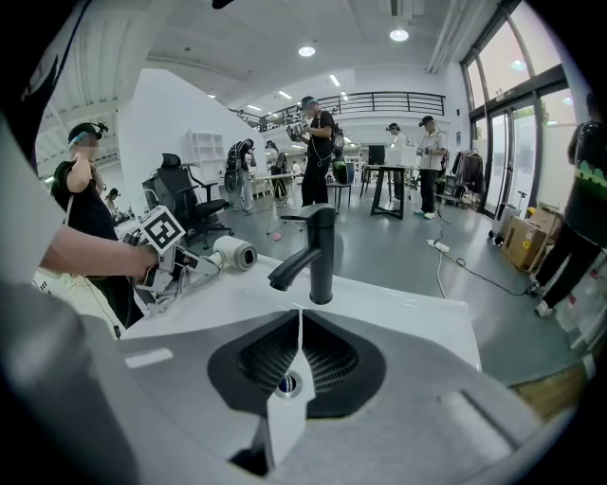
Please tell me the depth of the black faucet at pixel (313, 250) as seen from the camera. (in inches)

7

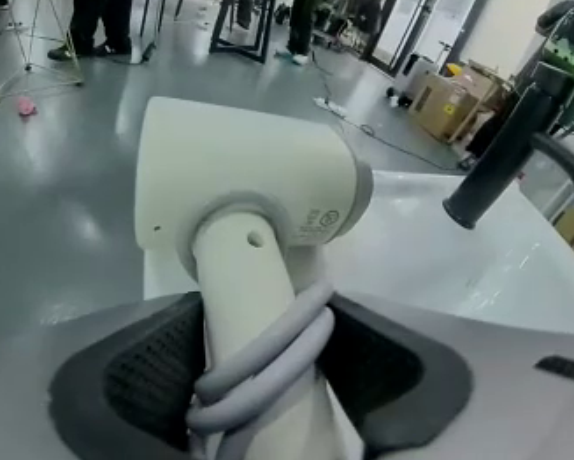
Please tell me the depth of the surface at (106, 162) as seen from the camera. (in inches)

27

